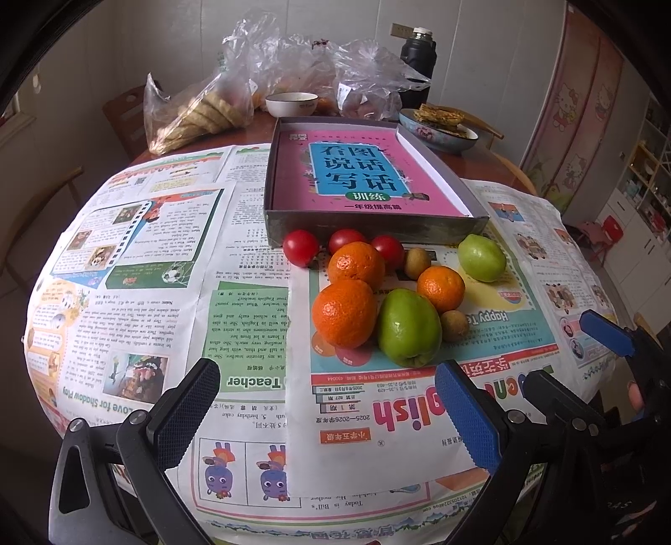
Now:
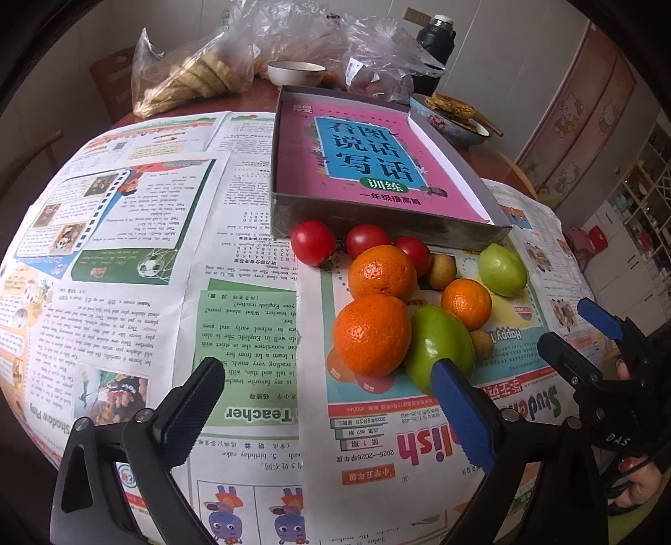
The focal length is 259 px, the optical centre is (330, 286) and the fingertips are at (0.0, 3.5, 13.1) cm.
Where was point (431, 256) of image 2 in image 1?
[405, 250]
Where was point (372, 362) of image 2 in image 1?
[339, 331]
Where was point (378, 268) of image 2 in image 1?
[347, 259]
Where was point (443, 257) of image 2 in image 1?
[417, 249]
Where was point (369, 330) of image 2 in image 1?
[335, 305]
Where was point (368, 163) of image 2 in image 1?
[355, 179]
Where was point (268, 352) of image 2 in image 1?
[264, 334]
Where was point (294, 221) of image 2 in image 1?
[286, 232]
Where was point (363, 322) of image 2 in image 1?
[331, 300]
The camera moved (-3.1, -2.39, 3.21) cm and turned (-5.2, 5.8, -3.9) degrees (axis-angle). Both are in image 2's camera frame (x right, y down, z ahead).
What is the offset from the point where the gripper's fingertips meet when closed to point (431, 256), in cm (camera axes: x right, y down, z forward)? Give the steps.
Same point in image 1: (405, 250)
Lens distortion: small
With the camera's turn undone = (405, 250) rotated by (5.2, -5.8, 3.9) degrees = (381, 231)
Shift in x = 381 - 431 = -50 px
Pixels from centre = 381 - 330 = 51 px
Depth = (focal length · move right - pixels from centre · move ahead) / shift = (259 · (-3.1) - 51 · 3.21) / (-50) = (-802.9 - 163.71) / (-50) = -966.61 / (-50) = 19.3 cm
Right of the camera ≈ 8.0 cm
Down from the camera ≈ -2.4 cm
From the fingertips = (right, down, depth) - fingertips = (8.0, -2.4, 19.3) - (0.0, 3.5, 13.1) = (8.0, -5.9, 6.2) cm
Between the fingers? no
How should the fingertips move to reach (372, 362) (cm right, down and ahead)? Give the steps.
Same point in image 1: (339, 331)
Lens distortion: small
With the camera's turn undone = (339, 331) rotated by (5.2, -5.8, 3.9) degrees = (311, 307)
Shift in x = 311 - 372 = -61 px
Pixels from centre = 311 - 330 = -19 px
Depth = (focal length · move right - pixels from centre · move ahead) / shift = (259 · (-3.1) - (-19) · 3.21) / (-61) = (-802.9 - (-60.99)) / (-61) = -741.91 / (-61) = 12.2 cm
Right of the camera = (x - centre x) · depth / focal length = (372 - 330) · 12.2 / 259 = 2.0 cm
Down from the camera = (y - centre y) · depth / focal length = (362 - 286) · 12.2 / 259 = 3.6 cm
From the fingertips = (right, down, depth) - fingertips = (2.0, 3.6, 12.2) - (0.0, 3.5, 13.1) = (2.0, 0.1, -0.9) cm
Between the fingers? maybe
